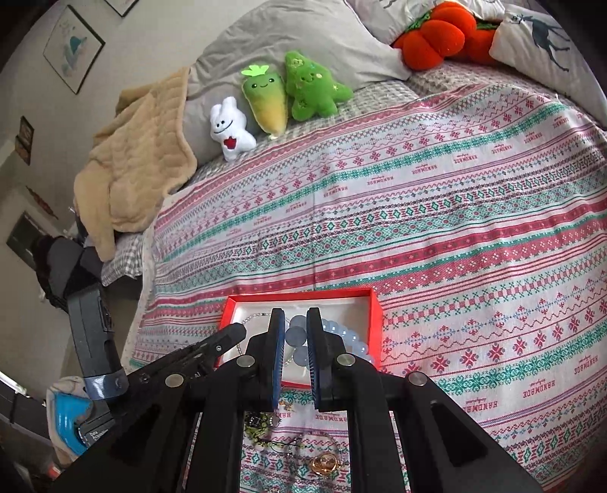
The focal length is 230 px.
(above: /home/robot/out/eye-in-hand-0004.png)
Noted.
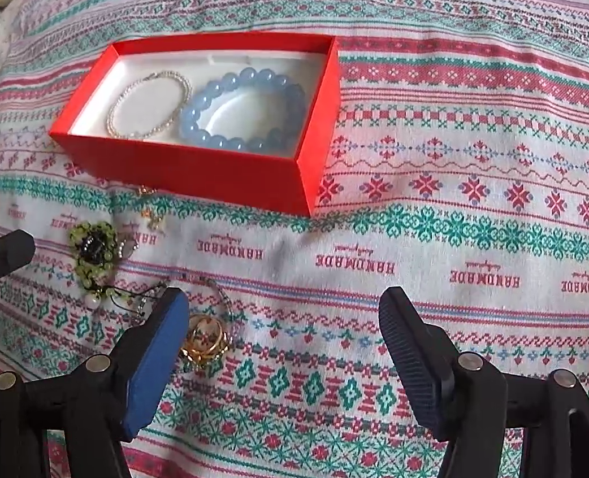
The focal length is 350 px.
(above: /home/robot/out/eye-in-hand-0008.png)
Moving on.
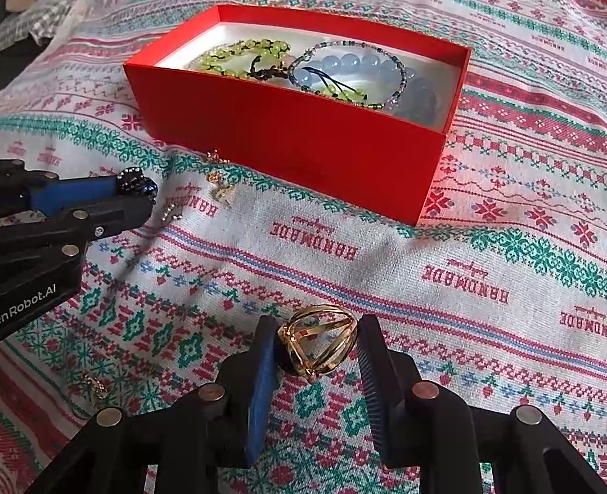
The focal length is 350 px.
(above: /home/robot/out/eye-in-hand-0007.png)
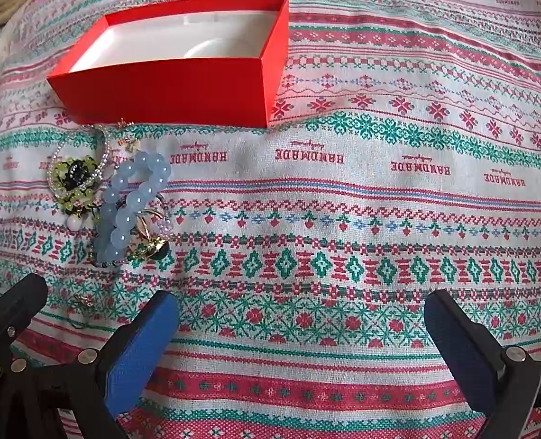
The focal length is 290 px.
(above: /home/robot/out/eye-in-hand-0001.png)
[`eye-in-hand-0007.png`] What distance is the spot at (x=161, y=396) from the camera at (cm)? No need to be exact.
12
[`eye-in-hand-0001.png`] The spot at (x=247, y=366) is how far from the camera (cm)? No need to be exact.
12
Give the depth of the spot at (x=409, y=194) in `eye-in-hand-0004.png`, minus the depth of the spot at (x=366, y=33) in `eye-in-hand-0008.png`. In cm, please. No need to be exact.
6
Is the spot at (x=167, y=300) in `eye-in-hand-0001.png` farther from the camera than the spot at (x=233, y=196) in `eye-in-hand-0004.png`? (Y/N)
N
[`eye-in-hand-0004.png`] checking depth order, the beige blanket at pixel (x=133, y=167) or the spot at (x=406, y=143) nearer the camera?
spot at (x=406, y=143)
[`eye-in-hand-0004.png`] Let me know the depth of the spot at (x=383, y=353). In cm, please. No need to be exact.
21
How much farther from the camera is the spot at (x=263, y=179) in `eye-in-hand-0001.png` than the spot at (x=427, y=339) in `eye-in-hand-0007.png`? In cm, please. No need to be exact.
4
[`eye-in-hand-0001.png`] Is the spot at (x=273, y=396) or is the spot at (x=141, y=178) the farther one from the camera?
spot at (x=141, y=178)
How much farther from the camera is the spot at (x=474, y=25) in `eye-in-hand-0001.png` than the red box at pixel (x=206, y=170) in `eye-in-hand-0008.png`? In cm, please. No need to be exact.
5
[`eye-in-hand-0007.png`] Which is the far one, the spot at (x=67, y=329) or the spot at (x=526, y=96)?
spot at (x=526, y=96)
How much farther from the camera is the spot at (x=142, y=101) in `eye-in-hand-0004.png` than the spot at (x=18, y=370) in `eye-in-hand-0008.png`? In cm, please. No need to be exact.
51
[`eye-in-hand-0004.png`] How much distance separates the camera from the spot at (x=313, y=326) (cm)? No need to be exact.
11
